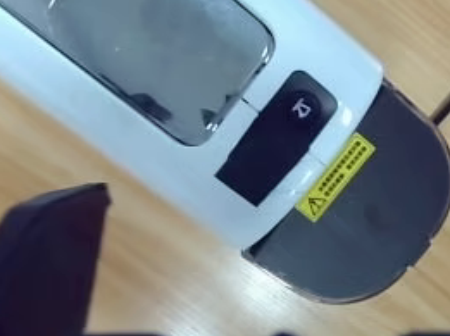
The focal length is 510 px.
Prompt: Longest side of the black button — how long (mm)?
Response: close to 48 millimetres

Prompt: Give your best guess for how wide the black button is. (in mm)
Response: Just about 20 millimetres.

